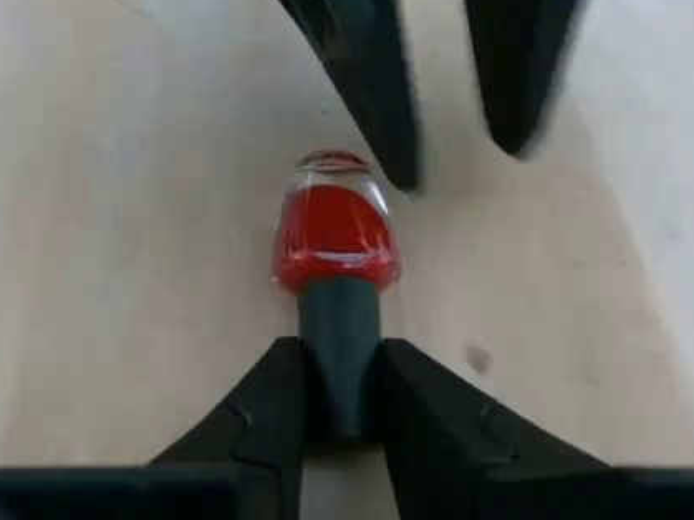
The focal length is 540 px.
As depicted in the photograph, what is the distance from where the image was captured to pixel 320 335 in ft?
0.303

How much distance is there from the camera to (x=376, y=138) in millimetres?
115

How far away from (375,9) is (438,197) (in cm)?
4.5

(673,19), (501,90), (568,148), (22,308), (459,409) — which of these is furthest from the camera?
(673,19)

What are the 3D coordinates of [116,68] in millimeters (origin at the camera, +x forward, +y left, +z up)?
(129, 58, 48)

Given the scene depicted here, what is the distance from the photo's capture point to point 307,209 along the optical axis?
10.1 cm

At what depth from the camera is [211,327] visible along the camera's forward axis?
102mm

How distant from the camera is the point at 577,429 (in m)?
0.109

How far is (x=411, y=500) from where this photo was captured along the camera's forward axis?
8.2 centimetres

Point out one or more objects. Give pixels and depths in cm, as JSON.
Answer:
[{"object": "nail polish", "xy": [333, 237], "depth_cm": 9.7}]

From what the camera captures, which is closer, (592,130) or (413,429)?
(413,429)

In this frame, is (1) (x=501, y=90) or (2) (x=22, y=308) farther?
(1) (x=501, y=90)

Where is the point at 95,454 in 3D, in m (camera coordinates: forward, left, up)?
(0.087, 0.043, -0.033)

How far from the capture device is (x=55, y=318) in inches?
3.79

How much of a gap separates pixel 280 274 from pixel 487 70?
64 millimetres

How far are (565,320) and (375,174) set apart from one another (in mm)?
53

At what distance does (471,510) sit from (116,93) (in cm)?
11.7

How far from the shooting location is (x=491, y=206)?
5.18 inches
